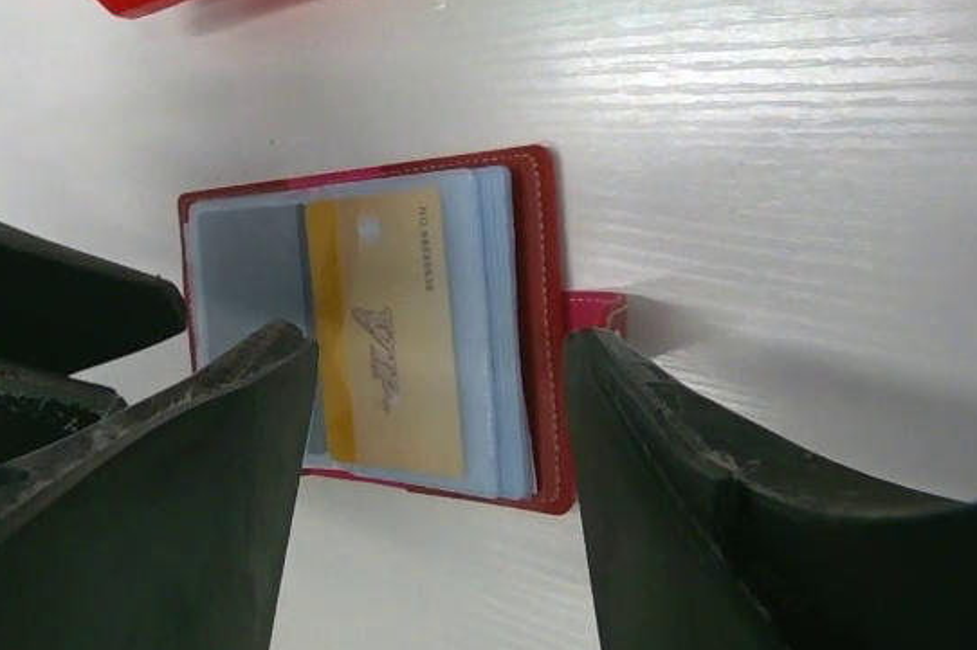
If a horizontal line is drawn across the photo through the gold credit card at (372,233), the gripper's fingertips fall below it.
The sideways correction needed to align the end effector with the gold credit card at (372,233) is 2.1 cm left.
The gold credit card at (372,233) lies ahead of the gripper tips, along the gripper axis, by 7.7 cm.
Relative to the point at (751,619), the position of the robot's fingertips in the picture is higher.
